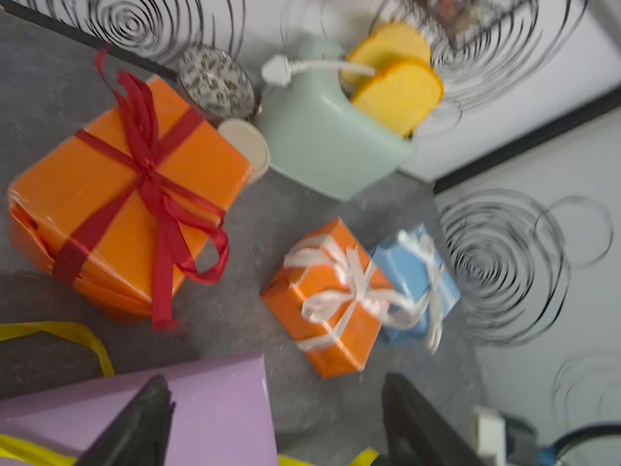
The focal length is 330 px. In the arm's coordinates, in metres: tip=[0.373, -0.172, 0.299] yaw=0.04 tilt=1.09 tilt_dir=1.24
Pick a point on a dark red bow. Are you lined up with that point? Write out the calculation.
Dark red bow: at (151, 149)
Spot straight below the gripper: (92, 393)
Error right in the picture ≈ -0.015 m, ignoring height (the point only appears right of the landing spot because of the viewpoint)
Error up in the picture ≈ 0.181 m
Picture right, in the arm's axes = (cos(yaw), sin(yaw)) = (cos(0.04), sin(0.04)) = (0.999, 0.040)
Picture up, in the arm's axes = (-sin(yaw), cos(yaw)) = (-0.040, 0.999)
Move = error right · picture right + error up · picture up = -0.015 · (0.999, 0.040) + 0.181 · (-0.040, 0.999) = (-0.022, 0.180) m
Goal = tip + move = (0.373, -0.172) + (-0.022, 0.180) = (0.351, 0.008) m
Length of the move = √((-0.022)² + 0.180²) = 0.181 m
Lined up (within 0.02 m)? 0.181 ≥ 0.02, so no
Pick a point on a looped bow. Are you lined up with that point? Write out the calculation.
Looped bow: at (316, 250)
Spot straight below the gripper: (92, 393)
Error right in the picture ≈ 0.207 m
Error up in the picture ≈ 0.147 m
Picture right, in the arm's axes = (cos(yaw), sin(yaw)) = (cos(0.04), sin(0.04)) = (0.999, 0.040)
Picture up, in the arm's axes = (-sin(yaw), cos(yaw)) = (-0.040, 0.999)
Move = error right · picture right + error up · picture up = 0.207 · (0.999, 0.040) + 0.147 · (-0.040, 0.999) = (0.201, 0.155) m
Goal = tip + move = (0.373, -0.172) + (0.201, 0.155) = (0.574, -0.017) m
Length of the move = √(0.201² + 0.155²) = 0.254 m
Lined up (within 0.02 m)? 0.254 ≥ 0.02, so no
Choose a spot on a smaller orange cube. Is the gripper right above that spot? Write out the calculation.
Smaller orange cube: at (336, 360)
Spot straight below the gripper: (92, 393)
Error right in the picture ≈ 0.249 m
Error up in the picture ≈ 0.032 m
Picture right, in the arm's axes = (cos(yaw), sin(yaw)) = (cos(0.04), sin(0.04)) = (0.999, 0.040)
Picture up, in the arm's axes = (-sin(yaw), cos(yaw)) = (-0.040, 0.999)
Move = error right · picture right + error up · picture up = 0.249 · (0.999, 0.040) + 0.032 · (-0.040, 0.999) = (0.247, 0.042) m
Goal = tip + move = (0.373, -0.172) + (0.247, 0.042) = (0.620, -0.130) m
Length of the move = √(0.247² + 0.042²) = 0.251 m
Lined up (within 0.02 m)? 0.251 ≥ 0.02, so no
